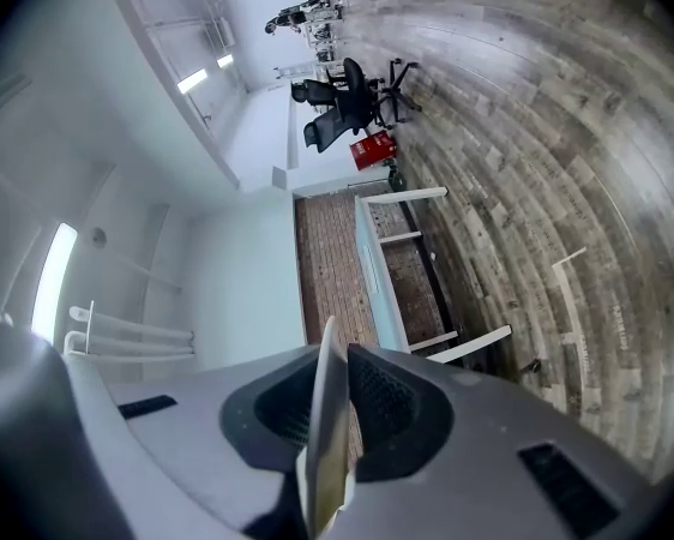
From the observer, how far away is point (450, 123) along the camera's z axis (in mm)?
955

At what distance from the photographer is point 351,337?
1.761 metres

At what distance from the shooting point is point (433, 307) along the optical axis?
1750mm

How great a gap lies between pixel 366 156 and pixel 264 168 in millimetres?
1429

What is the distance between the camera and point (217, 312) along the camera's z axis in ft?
6.162

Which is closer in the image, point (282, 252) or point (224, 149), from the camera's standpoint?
point (282, 252)

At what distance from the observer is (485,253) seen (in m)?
1.045

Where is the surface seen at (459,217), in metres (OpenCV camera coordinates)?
(0.971, -0.406, 1.233)

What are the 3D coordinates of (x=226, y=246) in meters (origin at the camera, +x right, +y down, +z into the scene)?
(-1.466, -0.300, 2.172)

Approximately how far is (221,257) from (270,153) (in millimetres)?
1989

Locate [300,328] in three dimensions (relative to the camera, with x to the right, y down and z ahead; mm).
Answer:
(-358, 571, 1720)

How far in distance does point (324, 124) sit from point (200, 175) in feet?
5.449

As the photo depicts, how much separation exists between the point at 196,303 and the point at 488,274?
3005mm

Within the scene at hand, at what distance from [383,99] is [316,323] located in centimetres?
270.0

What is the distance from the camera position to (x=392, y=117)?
1746mm

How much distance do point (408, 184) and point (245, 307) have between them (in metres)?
2.389

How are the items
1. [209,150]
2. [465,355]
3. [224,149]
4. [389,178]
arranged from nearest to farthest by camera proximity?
[465,355], [209,150], [389,178], [224,149]

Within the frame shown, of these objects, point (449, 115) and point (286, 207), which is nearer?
point (449, 115)

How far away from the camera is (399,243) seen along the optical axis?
204.5 centimetres

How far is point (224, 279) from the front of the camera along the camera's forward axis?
6.605ft

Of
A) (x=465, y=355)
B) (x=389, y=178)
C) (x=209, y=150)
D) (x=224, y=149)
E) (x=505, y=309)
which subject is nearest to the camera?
(x=505, y=309)

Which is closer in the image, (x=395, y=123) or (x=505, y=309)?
(x=505, y=309)

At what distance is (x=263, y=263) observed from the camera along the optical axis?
201.0cm
